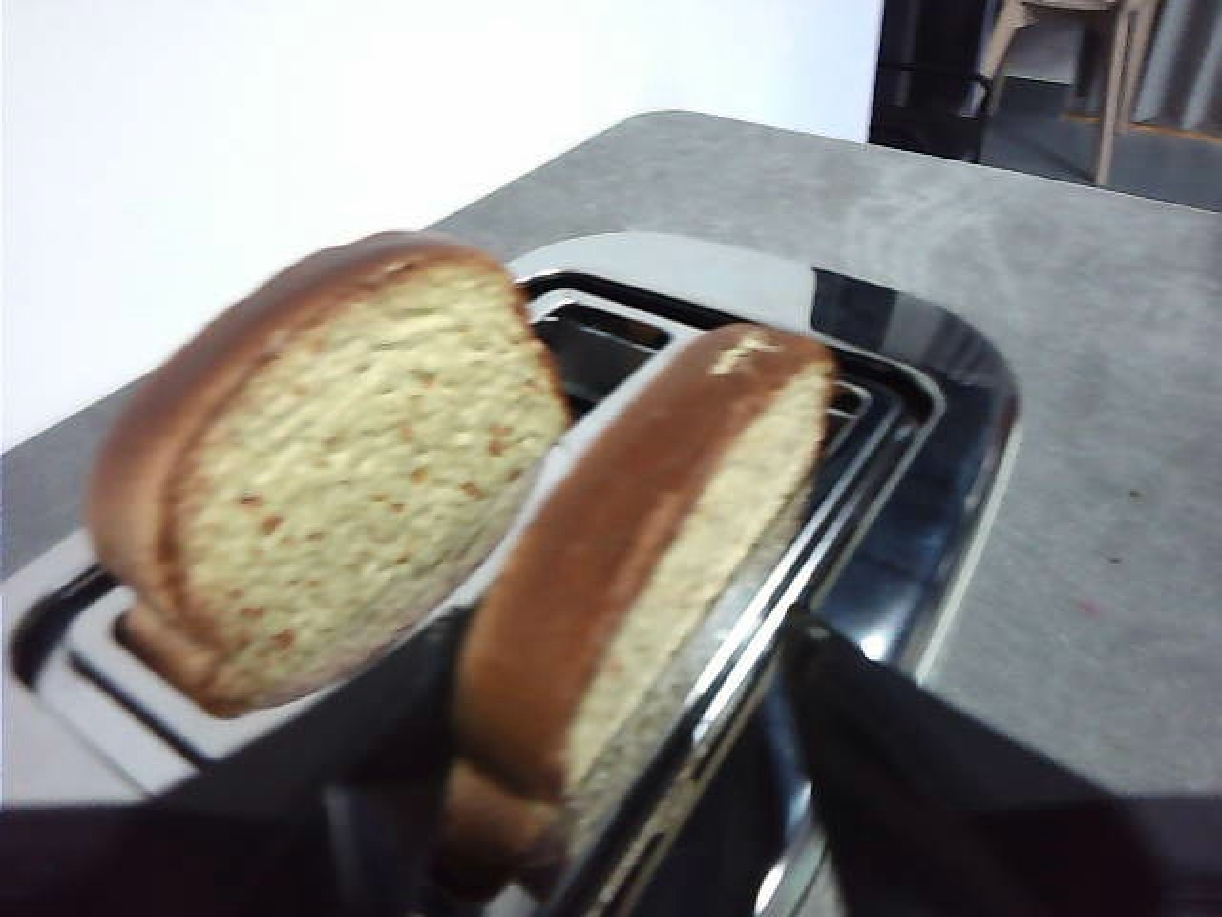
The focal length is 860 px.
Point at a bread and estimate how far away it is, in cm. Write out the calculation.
Location: (329, 457)
Endpoints: (124, 634), (522, 294)
Span in the image = √((522 - 124)² + (634 - 294)²) = 523 px
Actual span ≈ 10.9 cm
Depth = focal length × actual span / span in the image = 860 × 10.9 / 523 = 17.9 cm
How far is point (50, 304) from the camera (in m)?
0.500
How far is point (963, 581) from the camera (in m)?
0.174
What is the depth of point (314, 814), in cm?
8.1
